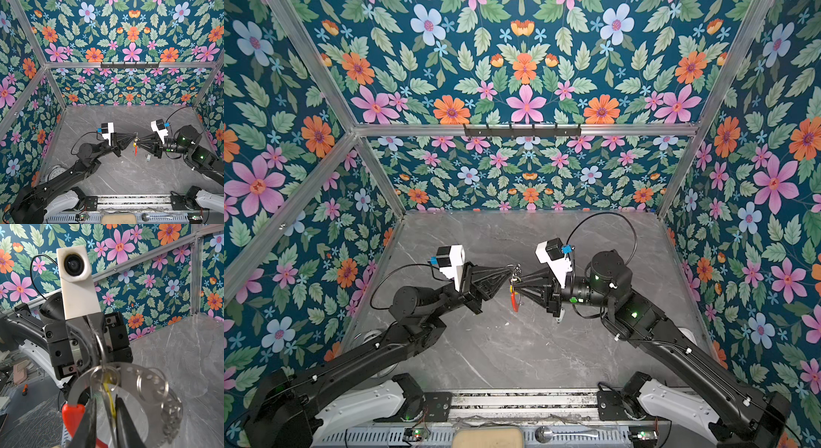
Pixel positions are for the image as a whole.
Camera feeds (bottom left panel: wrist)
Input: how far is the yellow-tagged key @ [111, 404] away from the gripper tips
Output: about 0.014 metres
